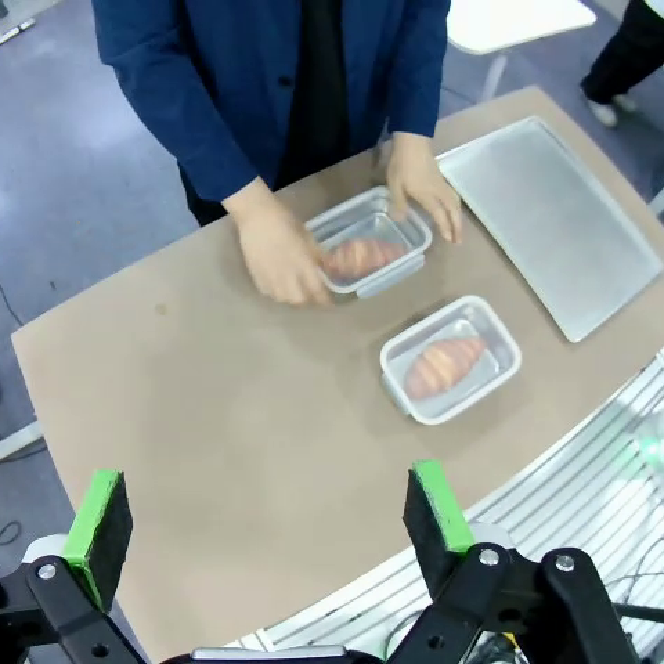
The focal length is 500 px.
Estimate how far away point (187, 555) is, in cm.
65.9
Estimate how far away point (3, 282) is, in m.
1.870
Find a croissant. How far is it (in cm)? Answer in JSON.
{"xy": [444, 363], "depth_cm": 68.3}
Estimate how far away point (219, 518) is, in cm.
67.4
